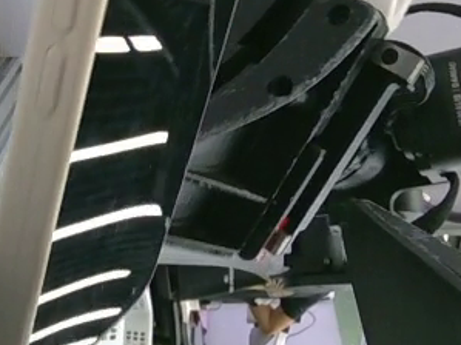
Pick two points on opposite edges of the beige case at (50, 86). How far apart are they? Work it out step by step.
Real span: about 1.2 cm
Opposite edges: (21, 80), (84, 94)
Apparent span = sqrt((84 - 21)^2 + (94 - 80)^2) = 65 px
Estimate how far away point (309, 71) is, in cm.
19.9
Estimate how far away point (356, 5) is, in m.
0.204
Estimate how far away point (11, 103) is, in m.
0.769
